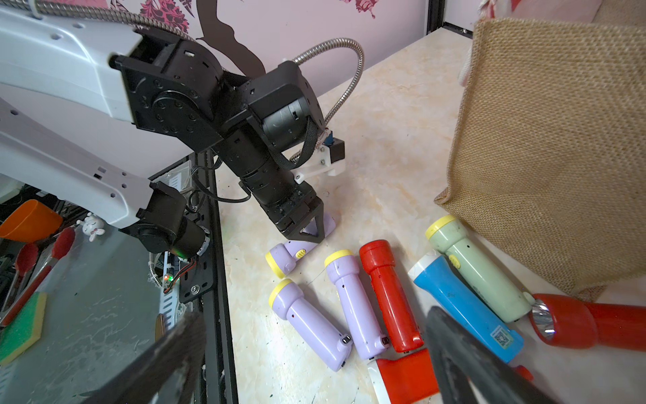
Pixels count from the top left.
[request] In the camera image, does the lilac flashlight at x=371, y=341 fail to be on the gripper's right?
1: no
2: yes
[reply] 1
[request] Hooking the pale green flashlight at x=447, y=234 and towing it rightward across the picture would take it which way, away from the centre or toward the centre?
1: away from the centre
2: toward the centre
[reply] 1
